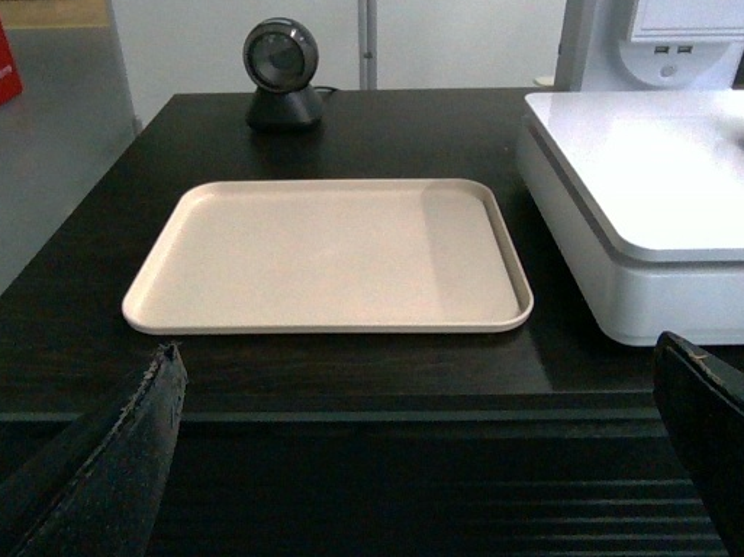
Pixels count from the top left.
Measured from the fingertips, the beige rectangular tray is sixteen inches away.
